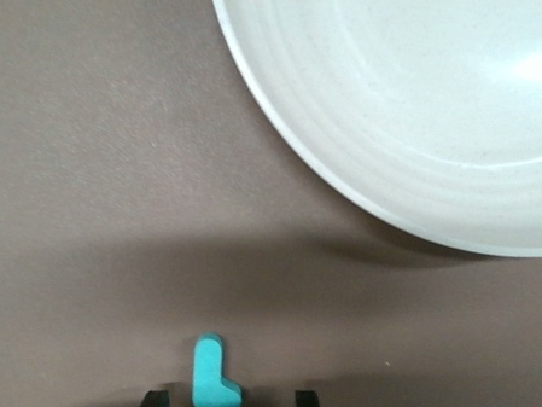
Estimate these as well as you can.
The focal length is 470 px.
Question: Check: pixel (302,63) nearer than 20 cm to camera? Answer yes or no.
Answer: Yes.

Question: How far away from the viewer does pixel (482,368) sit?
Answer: ~17.3 cm.

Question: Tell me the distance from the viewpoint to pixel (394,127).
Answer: ~16.3 cm.

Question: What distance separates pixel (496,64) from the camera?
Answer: ~16.6 cm.

